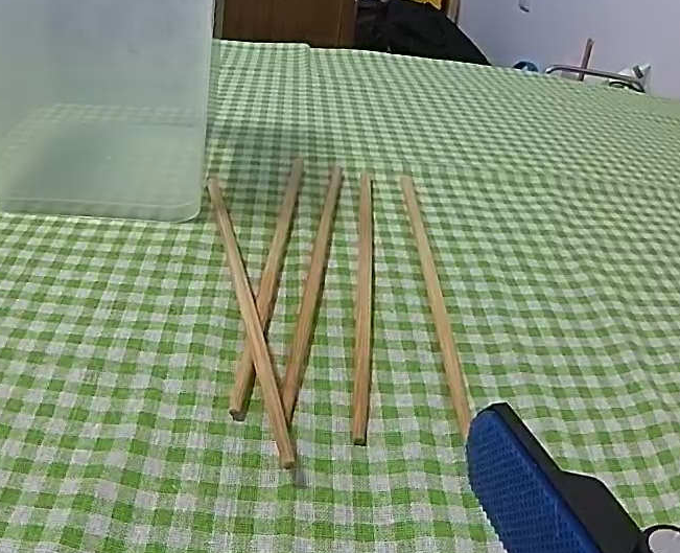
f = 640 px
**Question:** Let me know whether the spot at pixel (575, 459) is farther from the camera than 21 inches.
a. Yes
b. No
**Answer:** b

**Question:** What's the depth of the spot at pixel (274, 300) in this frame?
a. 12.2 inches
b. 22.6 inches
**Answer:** a

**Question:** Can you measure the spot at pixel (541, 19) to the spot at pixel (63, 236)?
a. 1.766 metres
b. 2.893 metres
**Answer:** a

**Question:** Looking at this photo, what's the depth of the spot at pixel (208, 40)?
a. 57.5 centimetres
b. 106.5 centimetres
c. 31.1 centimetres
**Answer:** c

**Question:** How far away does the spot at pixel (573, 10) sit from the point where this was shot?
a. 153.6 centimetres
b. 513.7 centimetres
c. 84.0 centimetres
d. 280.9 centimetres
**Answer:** a

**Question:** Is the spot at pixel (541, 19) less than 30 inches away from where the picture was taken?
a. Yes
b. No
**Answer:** b

